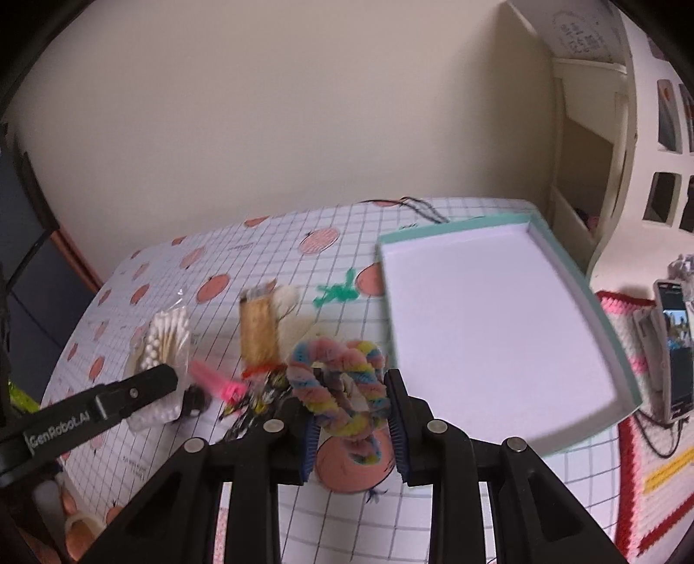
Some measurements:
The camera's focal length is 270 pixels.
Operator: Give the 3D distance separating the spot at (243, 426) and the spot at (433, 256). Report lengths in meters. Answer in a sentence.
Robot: I'd say 0.290 metres.
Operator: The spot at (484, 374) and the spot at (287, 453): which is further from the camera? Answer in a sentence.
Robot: The spot at (484, 374) sits farther back.
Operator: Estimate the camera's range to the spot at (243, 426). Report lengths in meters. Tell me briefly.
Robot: Roughly 0.209 metres.
